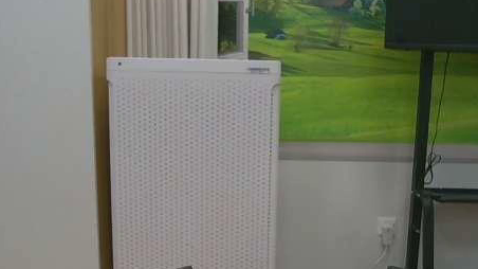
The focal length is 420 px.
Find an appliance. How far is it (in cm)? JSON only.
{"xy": [194, 182], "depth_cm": 138.5}
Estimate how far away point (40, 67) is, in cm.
135.5
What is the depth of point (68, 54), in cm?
134.8
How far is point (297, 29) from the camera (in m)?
1.803
